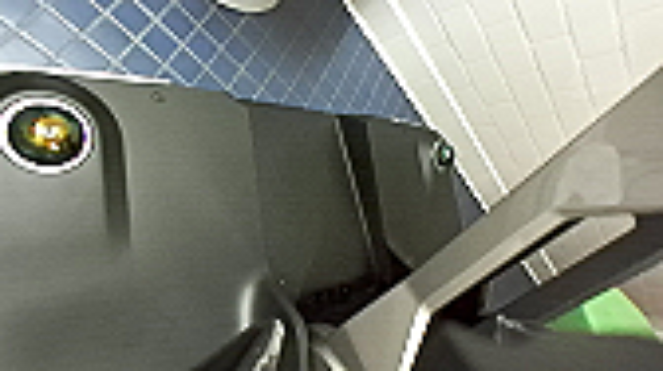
How much farther into the scene does point column 443, row 17 lie than point column 199, row 151?
1. 55 cm
2. 108 cm
Answer: 1
From where this photo was taken, how far away is the blue tiled floor located at column 203, row 49?
1. 65 cm
2. 45 cm
Answer: 1
Does the camera see point column 416, row 112 from a shorter distance than point column 487, row 76?
1. No
2. Yes
Answer: 1
